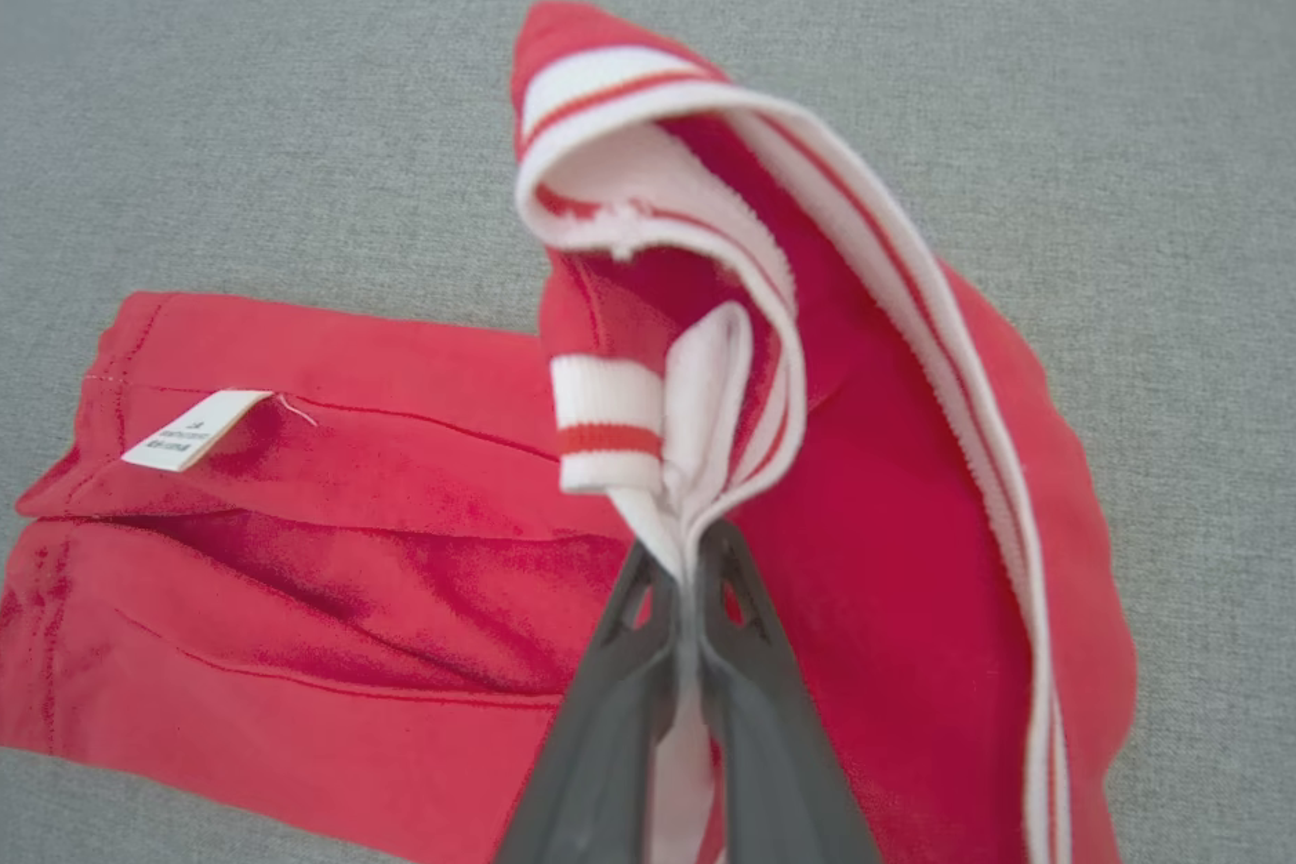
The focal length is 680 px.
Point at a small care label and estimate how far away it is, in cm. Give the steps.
Position in the image: (174, 447)
Opposite edges: (147, 466), (258, 391)
Apparent size = √((258 − 147)² + (466 − 391)²) = 134 px
Physical size ≈ 3.7 cm
Distance from the camera = focal length × physical size / apparent size = 680 × 3.7 / 134 = 18.8 cm
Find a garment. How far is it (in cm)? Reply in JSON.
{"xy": [297, 624], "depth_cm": 18.7}
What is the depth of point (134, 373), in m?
0.211
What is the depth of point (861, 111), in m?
0.229
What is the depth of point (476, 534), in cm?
18.7
